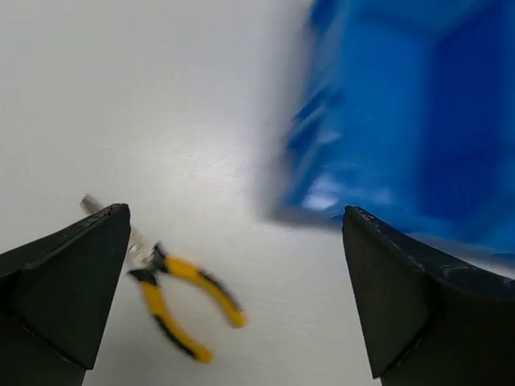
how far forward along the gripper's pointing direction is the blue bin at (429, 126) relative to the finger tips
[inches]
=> around 7.7in
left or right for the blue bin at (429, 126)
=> right
